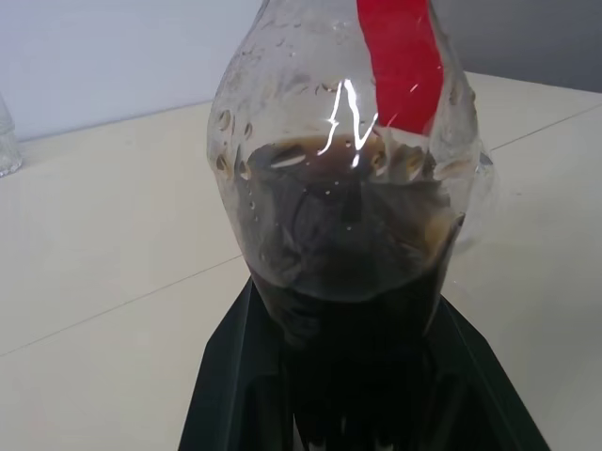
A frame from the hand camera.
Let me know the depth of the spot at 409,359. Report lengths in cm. 6.4 cm, roughly.
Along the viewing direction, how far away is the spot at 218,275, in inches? Roughly 9.1 in from the viewpoint.
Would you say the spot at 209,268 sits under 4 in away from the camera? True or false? false
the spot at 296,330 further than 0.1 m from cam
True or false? false
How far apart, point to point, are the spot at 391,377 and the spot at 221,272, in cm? That's roughly 18.1 cm.
